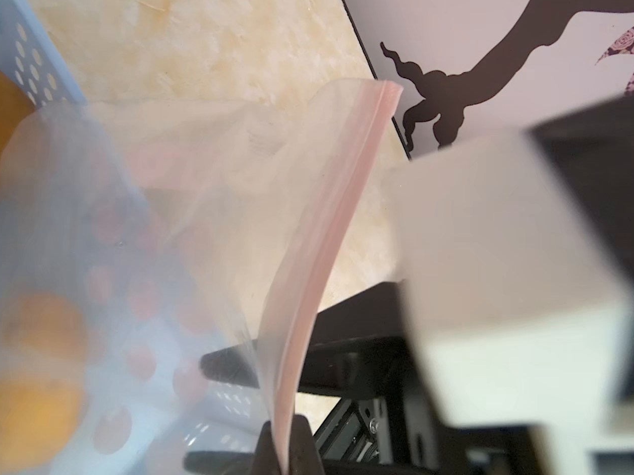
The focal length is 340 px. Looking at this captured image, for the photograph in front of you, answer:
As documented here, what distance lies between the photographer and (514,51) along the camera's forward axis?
515mm

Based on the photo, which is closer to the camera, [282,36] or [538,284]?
[538,284]

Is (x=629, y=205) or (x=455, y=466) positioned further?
(x=455, y=466)

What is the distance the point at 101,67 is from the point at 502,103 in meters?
0.534

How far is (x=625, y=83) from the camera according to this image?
18.24 inches

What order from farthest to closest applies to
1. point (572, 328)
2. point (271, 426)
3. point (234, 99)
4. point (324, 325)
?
point (234, 99) > point (324, 325) > point (271, 426) > point (572, 328)

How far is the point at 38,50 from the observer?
0.594ft

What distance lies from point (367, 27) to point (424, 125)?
18.7 cm

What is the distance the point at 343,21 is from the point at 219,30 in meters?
0.244

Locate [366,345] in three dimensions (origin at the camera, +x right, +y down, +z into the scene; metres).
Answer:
(0.016, 0.035, 0.117)

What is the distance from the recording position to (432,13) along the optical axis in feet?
1.811

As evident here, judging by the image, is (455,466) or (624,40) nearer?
(455,466)

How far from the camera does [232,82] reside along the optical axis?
0.370m

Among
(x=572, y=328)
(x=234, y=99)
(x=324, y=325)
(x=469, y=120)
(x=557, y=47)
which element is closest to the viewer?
(x=572, y=328)

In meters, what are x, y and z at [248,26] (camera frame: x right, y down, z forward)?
(-0.084, -0.233, 0.401)

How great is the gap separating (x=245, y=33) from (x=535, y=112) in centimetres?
41.7

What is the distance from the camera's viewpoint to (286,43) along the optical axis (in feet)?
1.446

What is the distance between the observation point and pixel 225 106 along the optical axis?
345 mm

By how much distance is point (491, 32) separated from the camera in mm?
521

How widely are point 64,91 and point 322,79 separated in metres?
0.354

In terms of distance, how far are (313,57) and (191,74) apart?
0.647ft

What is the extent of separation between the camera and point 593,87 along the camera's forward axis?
0.482 m

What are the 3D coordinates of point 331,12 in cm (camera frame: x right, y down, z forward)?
(1.8, -31.5, 52.3)
